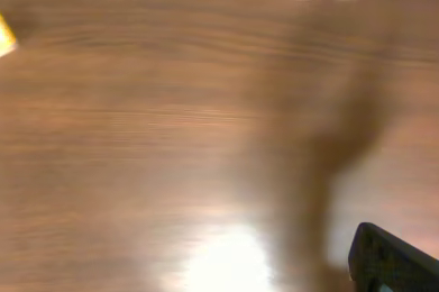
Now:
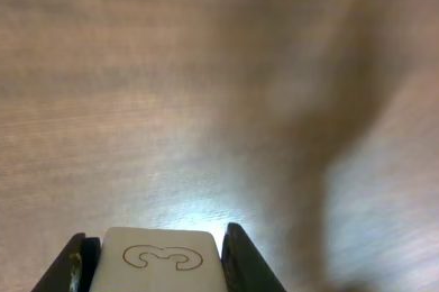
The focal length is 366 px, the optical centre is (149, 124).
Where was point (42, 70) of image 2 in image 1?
[158, 84]
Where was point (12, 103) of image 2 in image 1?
[139, 102]
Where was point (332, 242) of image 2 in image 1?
[334, 230]
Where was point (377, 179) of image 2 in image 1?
[372, 189]
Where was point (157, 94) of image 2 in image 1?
[223, 108]
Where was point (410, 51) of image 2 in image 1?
[403, 99]
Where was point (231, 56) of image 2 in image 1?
[273, 89]
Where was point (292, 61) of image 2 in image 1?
[314, 97]
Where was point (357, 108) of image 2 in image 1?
[359, 135]
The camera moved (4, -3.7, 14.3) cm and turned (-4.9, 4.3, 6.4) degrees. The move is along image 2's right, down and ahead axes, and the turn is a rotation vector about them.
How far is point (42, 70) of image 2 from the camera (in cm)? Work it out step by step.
Same point in image 1: (158, 84)
Lens distortion: small
Without the rotation = (158, 84) rotated by (4.9, -4.3, -6.4) degrees = (124, 53)
Disparity in x = 124 − 42 = 82 px
Pixels from centre = 124 − 149 = -25 px
Depth = (focal length × move right − pixels from centre × move ahead) ÷ disparity = (366 × 4 − (-25) × 14.3) ÷ 82 = (1464 − (-357.5)) ÷ 82 = 1821.5 ÷ 82 = 22.2 cm
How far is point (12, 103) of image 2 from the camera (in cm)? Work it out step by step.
Same point in image 1: (139, 102)
Lens distortion: small
Without the rotation = (139, 102) rotated by (4.9, -4.3, -6.4) degrees = (107, 73)
Disparity in x = 107 − 12 = 95 px
Pixels from centre = 107 − 149 = -42 px
Depth = (focal length × move right − pixels from centre × move ahead) ÷ disparity = (366 × 4 − (-42) × 14.3) ÷ 95 = (1464 − (-600.6)) ÷ 95 = 2064.6 ÷ 95 = 21.7 cm
